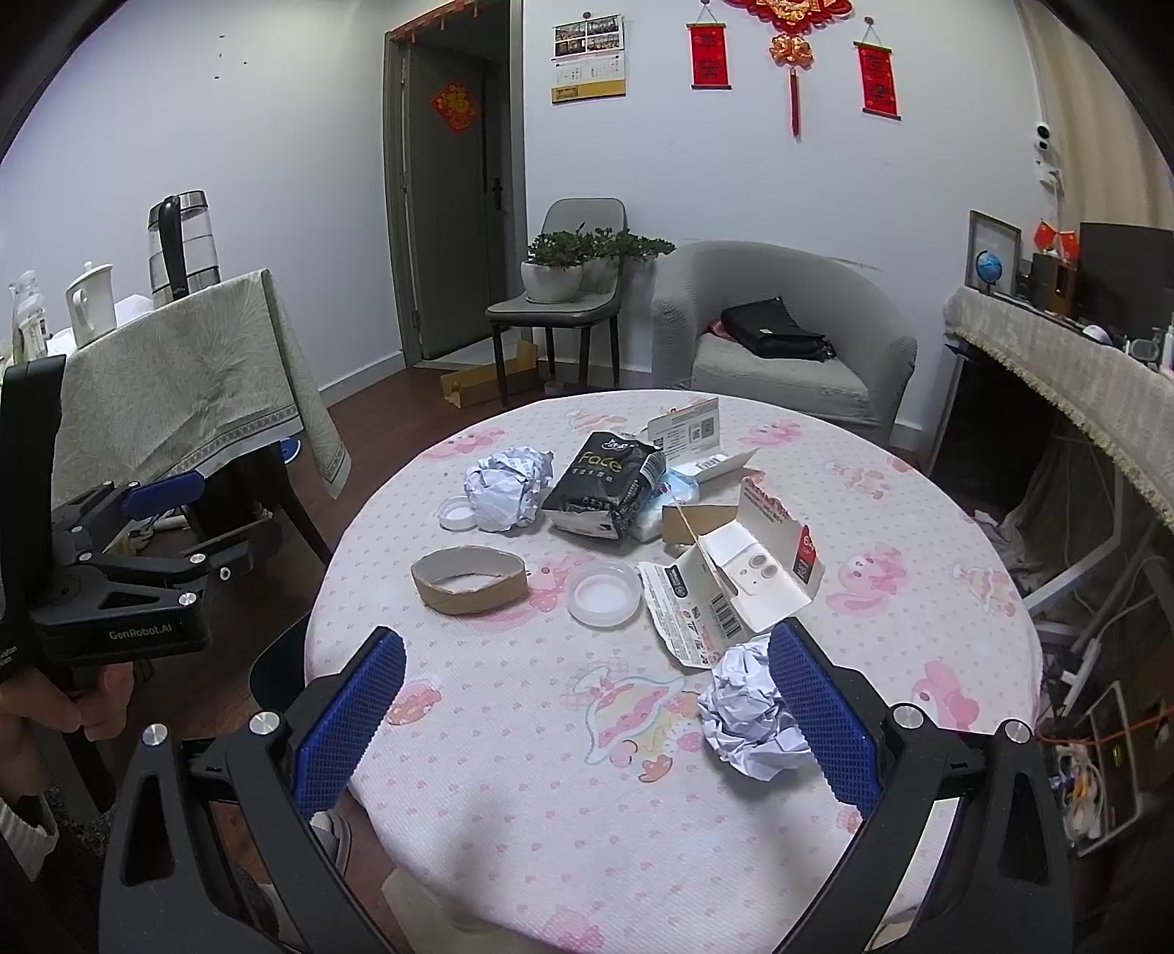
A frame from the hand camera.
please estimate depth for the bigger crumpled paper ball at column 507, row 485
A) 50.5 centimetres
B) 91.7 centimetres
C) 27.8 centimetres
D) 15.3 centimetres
C
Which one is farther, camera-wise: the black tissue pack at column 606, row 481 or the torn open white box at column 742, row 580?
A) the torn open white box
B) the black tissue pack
B
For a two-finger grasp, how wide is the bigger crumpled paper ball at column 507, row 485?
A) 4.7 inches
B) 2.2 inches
B
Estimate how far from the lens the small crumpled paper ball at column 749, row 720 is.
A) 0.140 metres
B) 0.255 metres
A
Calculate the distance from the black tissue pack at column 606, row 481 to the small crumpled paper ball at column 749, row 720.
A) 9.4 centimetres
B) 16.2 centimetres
B
